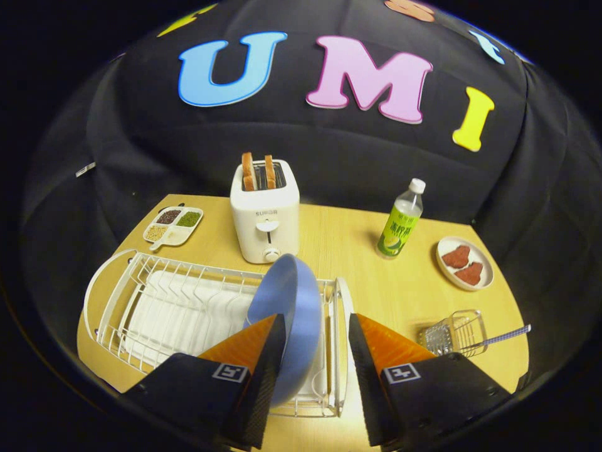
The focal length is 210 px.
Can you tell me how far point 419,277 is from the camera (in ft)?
1.296

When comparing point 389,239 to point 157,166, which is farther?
point 157,166

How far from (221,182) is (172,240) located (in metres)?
0.268

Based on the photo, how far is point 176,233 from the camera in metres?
0.441

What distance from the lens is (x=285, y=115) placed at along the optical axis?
0.461 metres

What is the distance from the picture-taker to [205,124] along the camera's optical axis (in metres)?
0.465

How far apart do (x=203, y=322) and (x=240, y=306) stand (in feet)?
0.254

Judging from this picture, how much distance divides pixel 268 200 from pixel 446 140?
60.3 cm

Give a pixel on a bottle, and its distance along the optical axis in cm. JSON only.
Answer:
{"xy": [401, 222], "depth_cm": 36.7}

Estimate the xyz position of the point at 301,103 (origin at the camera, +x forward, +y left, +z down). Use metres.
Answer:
(0.437, 0.008, -0.360)

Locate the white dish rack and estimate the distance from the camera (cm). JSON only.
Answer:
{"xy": [167, 307], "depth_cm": 29.2}

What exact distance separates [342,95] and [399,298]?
566 millimetres

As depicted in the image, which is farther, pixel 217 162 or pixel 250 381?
pixel 217 162

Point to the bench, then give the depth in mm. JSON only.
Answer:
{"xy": [356, 250], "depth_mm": 461}

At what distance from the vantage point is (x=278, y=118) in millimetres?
468

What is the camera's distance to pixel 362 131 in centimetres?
49.0

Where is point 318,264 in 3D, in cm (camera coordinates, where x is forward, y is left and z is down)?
(42.2, -3.5, 9.3)

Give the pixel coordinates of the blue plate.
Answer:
[287,314]

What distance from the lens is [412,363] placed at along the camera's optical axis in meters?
0.058

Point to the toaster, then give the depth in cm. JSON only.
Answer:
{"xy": [266, 213], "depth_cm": 32.2}

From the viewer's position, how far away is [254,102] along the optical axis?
431mm

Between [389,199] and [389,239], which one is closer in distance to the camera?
[389,239]

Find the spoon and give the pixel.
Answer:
[503, 337]
